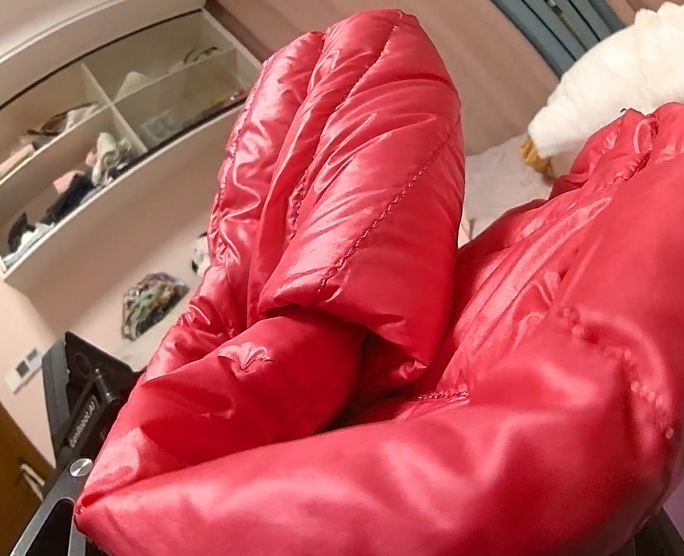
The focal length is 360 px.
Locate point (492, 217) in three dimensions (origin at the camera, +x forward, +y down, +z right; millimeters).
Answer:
(760, -138, 337)

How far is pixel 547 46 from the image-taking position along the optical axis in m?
0.92

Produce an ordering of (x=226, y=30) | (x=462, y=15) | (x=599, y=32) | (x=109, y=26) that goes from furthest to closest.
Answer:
(x=226, y=30) > (x=109, y=26) > (x=462, y=15) > (x=599, y=32)

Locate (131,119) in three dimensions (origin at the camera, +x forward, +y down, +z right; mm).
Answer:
(1428, -766, -1018)

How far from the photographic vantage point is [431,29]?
1.17 m

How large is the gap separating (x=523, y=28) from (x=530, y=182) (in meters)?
0.70

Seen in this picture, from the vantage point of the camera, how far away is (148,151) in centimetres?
137.1

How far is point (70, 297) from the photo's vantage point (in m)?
1.23

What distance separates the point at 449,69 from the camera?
4.092 ft

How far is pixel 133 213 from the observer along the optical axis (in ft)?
4.78

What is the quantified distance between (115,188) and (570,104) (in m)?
1.55

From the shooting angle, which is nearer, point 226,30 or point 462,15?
point 462,15

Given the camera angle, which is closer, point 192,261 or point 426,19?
point 426,19

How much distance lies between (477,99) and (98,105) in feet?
5.59

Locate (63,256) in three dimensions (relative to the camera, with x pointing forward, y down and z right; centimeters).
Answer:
(122.4, -9.9, -119.3)

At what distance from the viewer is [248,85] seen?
1.77m

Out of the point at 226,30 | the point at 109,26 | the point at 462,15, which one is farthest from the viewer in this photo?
the point at 226,30

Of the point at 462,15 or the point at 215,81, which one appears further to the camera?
the point at 215,81

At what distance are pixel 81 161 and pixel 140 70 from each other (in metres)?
0.58

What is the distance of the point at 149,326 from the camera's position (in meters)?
1.32

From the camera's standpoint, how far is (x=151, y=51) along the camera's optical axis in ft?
5.00

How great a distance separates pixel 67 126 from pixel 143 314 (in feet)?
3.08

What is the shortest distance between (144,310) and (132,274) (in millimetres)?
223
